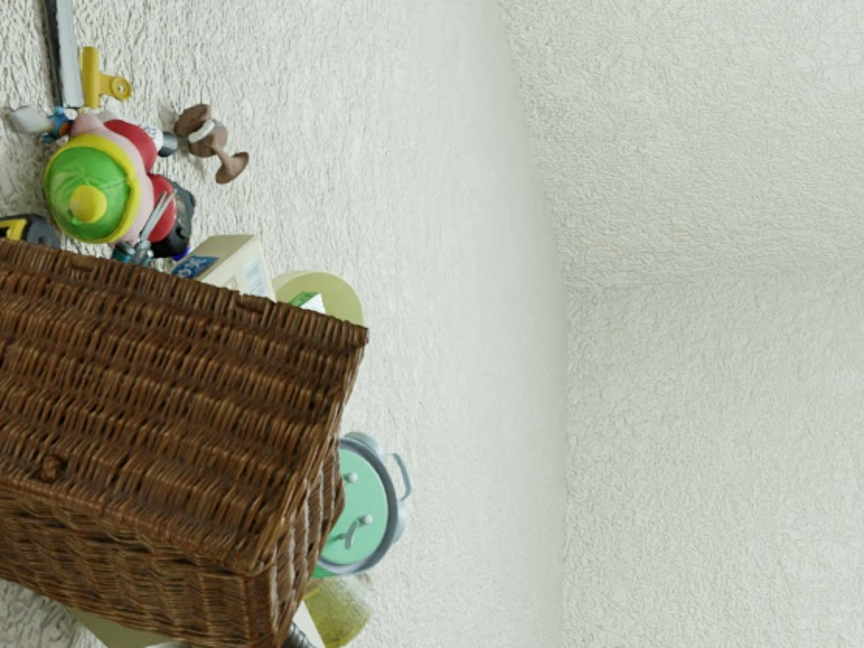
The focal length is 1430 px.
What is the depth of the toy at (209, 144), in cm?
128.3
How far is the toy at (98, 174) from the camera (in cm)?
101.0
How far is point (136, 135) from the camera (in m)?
1.143
